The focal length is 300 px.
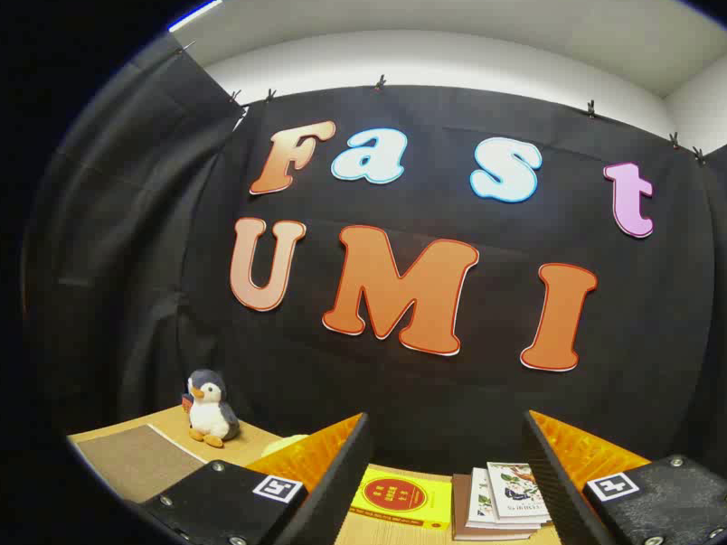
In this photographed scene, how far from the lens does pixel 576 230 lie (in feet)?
2.096

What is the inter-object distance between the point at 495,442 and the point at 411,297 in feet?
1.643

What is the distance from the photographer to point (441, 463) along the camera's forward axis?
0.631 metres

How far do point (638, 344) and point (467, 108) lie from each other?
101.1cm

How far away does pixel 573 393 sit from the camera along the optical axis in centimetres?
56.0

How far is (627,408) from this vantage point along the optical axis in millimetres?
486

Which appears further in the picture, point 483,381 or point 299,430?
point 299,430

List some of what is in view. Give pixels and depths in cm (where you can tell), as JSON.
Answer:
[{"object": "small square tag", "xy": [278, 488], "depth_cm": 6.7}, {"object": "flat mount plate", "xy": [221, 505]}]

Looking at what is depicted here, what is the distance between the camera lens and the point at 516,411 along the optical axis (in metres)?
0.601

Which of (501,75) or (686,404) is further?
(501,75)

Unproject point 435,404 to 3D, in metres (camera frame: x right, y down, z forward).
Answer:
(0.166, 0.388, 0.675)

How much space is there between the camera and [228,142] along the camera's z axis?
1.146 metres

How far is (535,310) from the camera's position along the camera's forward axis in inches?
25.16

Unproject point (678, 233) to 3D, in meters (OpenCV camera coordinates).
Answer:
(0.927, -0.175, 0.513)

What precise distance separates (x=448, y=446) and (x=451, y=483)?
0.480 ft

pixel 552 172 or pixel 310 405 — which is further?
pixel 310 405

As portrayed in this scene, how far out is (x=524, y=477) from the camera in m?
0.425

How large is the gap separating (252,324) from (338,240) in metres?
0.426
